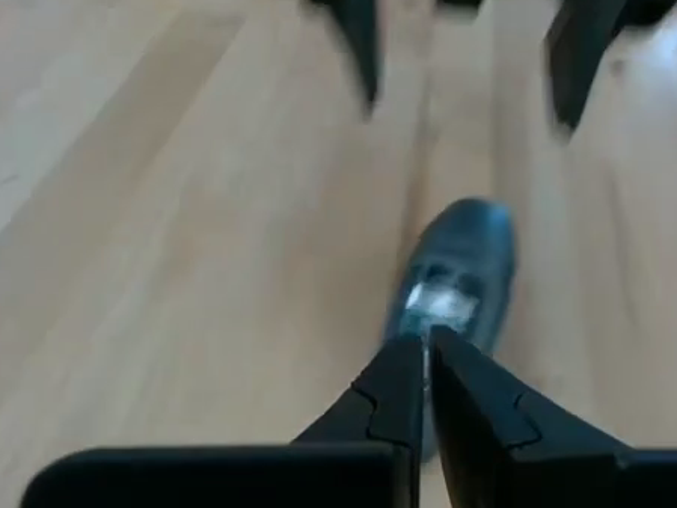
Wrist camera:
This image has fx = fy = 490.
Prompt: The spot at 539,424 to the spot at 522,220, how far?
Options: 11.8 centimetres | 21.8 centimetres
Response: 21.8 centimetres

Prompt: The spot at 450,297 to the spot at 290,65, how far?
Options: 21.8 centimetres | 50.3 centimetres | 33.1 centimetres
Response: 21.8 centimetres

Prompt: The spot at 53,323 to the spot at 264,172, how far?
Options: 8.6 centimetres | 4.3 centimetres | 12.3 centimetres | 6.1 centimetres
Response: 12.3 centimetres

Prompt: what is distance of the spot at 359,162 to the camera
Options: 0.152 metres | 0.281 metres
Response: 0.281 metres

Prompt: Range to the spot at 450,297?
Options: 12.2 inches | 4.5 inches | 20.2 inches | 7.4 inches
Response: 7.4 inches

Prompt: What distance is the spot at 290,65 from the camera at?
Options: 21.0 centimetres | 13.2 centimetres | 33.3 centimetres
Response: 33.3 centimetres

